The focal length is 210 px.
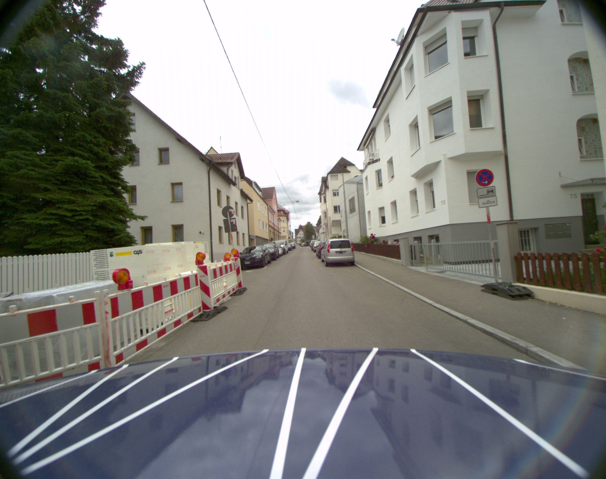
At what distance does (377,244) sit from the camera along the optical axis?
667 inches

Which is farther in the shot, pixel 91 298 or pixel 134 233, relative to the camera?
pixel 134 233

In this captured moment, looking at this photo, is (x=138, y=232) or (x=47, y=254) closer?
(x=47, y=254)

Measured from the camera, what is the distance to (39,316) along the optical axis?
2.60 metres

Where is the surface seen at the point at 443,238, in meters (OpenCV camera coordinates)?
(6.64, -0.15, 10.12)

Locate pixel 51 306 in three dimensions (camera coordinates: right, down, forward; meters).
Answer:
(-3.36, 0.85, 2.83)

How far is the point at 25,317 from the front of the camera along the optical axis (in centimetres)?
263

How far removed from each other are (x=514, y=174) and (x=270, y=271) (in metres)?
12.8

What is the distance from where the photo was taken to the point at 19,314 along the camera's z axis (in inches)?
104

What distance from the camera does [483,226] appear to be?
9.53 metres

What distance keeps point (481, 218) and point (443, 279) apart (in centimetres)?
435

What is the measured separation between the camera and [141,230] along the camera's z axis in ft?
47.7

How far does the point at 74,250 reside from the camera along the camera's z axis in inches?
263

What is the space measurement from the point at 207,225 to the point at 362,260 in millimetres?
10753

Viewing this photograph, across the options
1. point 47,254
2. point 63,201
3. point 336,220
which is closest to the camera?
point 63,201

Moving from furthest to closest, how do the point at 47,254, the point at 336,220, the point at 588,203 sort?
the point at 336,220, the point at 588,203, the point at 47,254

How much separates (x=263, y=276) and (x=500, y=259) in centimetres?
918

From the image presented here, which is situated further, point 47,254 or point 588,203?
point 588,203

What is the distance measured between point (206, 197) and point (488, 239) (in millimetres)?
15985

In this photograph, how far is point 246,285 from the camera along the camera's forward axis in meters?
8.88

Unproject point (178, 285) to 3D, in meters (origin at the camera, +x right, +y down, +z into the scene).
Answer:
(-2.73, 0.95, 4.64)

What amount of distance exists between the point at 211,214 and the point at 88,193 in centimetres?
760

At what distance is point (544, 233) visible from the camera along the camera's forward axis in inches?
372
